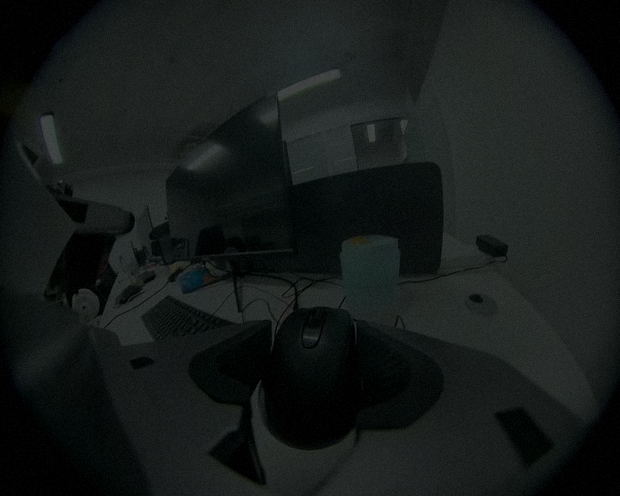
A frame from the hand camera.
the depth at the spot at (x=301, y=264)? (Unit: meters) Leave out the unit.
0.435

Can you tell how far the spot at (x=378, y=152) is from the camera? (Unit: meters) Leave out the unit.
2.490

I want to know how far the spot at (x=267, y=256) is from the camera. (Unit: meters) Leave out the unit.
0.314

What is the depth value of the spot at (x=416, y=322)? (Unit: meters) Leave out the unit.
0.204

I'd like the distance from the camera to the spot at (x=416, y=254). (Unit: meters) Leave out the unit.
0.288

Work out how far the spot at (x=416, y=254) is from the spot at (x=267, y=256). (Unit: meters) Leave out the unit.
0.331

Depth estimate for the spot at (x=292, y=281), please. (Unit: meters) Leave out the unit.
0.441

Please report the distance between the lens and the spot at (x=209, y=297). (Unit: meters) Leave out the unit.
0.425

